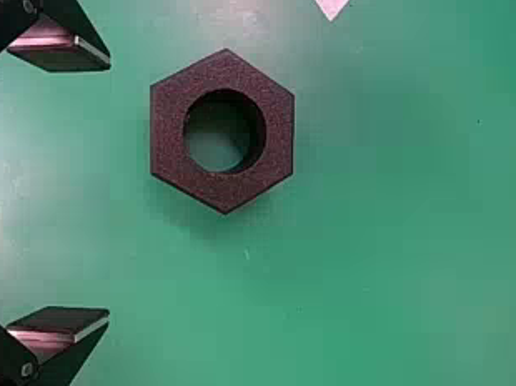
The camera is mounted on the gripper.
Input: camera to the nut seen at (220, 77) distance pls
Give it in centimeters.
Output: 21 cm
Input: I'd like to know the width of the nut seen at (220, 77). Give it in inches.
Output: 3 in
